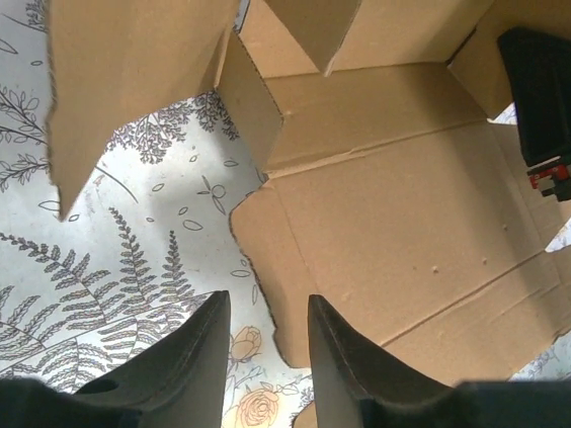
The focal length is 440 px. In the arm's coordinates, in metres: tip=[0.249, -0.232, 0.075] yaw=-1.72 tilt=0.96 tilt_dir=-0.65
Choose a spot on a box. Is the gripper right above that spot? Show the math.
Box: at (396, 222)
Spot straight below the gripper: (190, 278)
Gap right in the picture ≈ 0.094 m
Gap up in the picture ≈ 0.026 m
Picture right, in the arm's axes = (cos(yaw), sin(yaw)) = (cos(-1.72), sin(-1.72)) = (-0.149, -0.989)
Picture up, in the arm's axes = (-sin(yaw), cos(yaw)) = (0.989, -0.149)
Move = gap right × picture right + gap up × picture up = 0.094 × (-0.149, -0.989) + 0.026 × (0.989, -0.149) = (0.012, -0.097) m
Goal = tip + move = (0.249, -0.232) + (0.012, -0.097) = (0.261, -0.329) m
Distance to move = √(0.012² + (-0.097)²) = 0.098 m
Lined up (within 0.02 m)? 0.098 ≥ 0.02, so no
